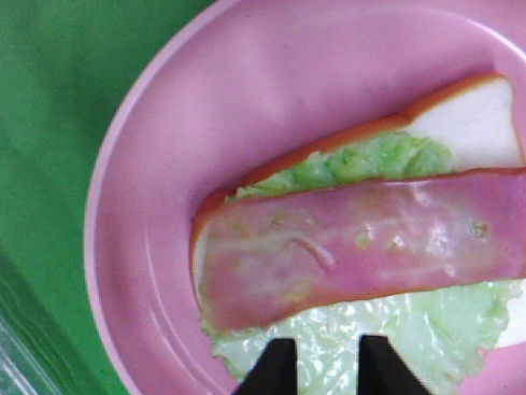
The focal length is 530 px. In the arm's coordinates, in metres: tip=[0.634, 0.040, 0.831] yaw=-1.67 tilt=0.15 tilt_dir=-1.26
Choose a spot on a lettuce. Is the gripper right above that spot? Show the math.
Lettuce: pixel (413, 328)
Spot straight below the gripper: (295, 269)
Gap right in the image ≈ 0.045 m
Gap up in the image ≈ -0.027 m
Image right, in the arm's axes = (cos(yaw), sin(yaw)) = (cos(-1.67), sin(-1.67)) = (-0.099, -0.995)
Image up, in the arm's axes = (-sin(yaw), cos(yaw)) = (0.995, -0.099)
Move = gap right × image right + gap up × image up = 0.045 × (-0.099, -0.995) + (-0.027) × (0.995, -0.099) = (-0.031, -0.042) m
Target = tip + move = (0.634, 0.040) + (-0.031, -0.042) = (0.603, -0.002) m
Length of the move = √((-0.031)² + (-0.042)²) = 0.052 m
Lined up (within 0.02 m)? 0.052 ≥ 0.02, so no
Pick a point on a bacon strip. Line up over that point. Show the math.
Bacon strip: pixel (375, 248)
Spot straight below the gripper: (295, 269)
Gap right in the image ≈ 0.028 m
Gap up in the image ≈ 0.007 m
Image right, in the arm's axes = (cos(yaw), sin(yaw)) = (cos(-1.67), sin(-1.67)) = (-0.099, -0.995)
Image up, in the arm's axes = (-sin(yaw), cos(yaw)) = (0.995, -0.099)
Move = gap right × image right + gap up × image up = 0.028 × (-0.099, -0.995) + 0.007 × (0.995, -0.099) = (0.004, -0.029) m
Target = tip + move = (0.634, 0.040) + (0.004, -0.029) = (0.638, 0.011) m
Length of the move = √(0.004² + (-0.029)²) = 0.029 m
Lined up before moving (within 0.02 m)? 0.029 ≥ 0.02, so no
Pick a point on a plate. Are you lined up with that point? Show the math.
Plate: pixel (307, 75)
Spot straight below the gripper: (295, 269)
Gap right in the image ≈ 0.007 m
Gap up in the image ≈ 0.063 m
Image right, in the arm's axes = (cos(yaw), sin(yaw)) = (cos(-1.67), sin(-1.67)) = (-0.099, -0.995)
Image up, in the arm's axes = (-sin(yaw), cos(yaw)) = (0.995, -0.099)
Move = gap right × image right + gap up × image up = 0.007 × (-0.099, -0.995) + 0.063 × (0.995, -0.099) = (0.062, -0.013) m
Target = tip + move = (0.634, 0.040) + (0.062, -0.013) = (0.696, 0.027) m
Length of the move = √(0.062² + (-0.013)²) = 0.063 m
Lined up (within 0.02 m)? 0.063 ≥ 0.02, so no
